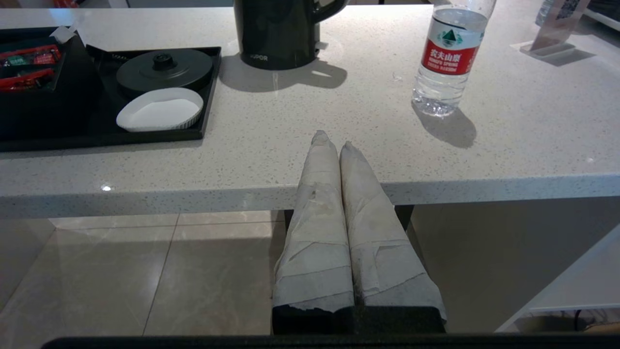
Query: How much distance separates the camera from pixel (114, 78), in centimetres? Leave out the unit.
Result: 46.9
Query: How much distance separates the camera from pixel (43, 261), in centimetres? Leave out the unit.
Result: 121.8
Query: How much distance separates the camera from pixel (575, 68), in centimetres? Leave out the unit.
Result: 51.0
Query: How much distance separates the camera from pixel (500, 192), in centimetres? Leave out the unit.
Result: 35.3
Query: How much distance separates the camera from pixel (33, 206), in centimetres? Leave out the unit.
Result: 32.8
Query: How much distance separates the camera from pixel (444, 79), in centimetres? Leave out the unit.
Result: 38.1
